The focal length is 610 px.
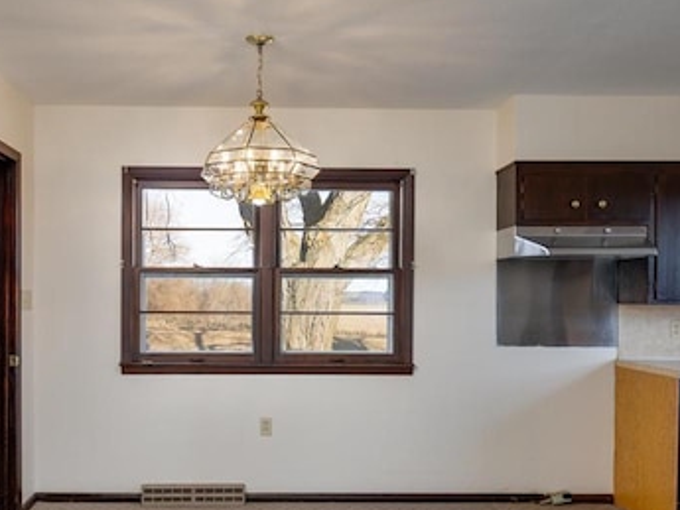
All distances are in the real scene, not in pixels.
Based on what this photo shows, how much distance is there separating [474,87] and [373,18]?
47.1 inches

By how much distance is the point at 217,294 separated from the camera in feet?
13.0

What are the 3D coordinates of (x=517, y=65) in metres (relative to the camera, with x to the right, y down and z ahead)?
(0.90, -0.98, 3.46)

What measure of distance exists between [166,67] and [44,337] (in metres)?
1.87

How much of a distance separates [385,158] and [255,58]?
1274 millimetres

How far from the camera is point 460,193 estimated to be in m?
4.18

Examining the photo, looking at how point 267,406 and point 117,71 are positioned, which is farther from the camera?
point 267,406

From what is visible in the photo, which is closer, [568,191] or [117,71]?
[117,71]

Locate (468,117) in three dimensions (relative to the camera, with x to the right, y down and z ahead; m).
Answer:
(0.81, -0.88, 4.22)

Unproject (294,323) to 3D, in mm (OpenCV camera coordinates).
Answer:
(-309, 460, 4040)

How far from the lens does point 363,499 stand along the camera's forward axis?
3949mm

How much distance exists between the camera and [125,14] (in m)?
2.57

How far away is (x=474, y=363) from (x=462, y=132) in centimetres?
150

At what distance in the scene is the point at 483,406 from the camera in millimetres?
4106

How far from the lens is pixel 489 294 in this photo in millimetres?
4161

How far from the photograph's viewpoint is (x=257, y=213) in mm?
4007

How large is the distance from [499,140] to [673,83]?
3.12ft

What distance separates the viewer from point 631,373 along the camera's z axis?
4.06 meters

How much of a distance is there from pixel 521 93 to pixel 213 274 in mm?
2183

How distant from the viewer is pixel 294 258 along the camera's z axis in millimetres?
4059
